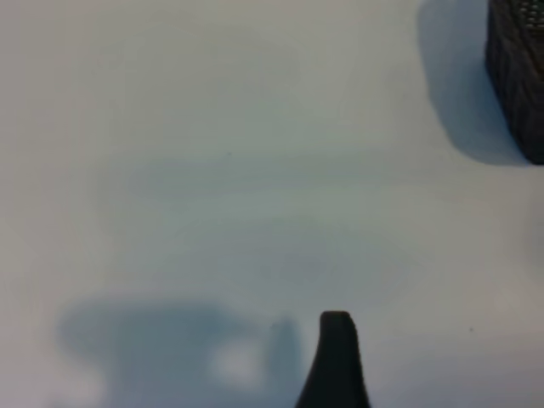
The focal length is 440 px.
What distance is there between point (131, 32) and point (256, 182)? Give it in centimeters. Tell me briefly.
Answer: Just about 21.6 centimeters.
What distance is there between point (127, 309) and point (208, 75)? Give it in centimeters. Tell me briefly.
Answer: Just about 22.0 centimeters.
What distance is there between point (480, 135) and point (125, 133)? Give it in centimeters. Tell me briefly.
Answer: Just about 30.0 centimeters.
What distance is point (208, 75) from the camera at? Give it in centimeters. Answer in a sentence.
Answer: Its depth is about 40.8 centimeters.
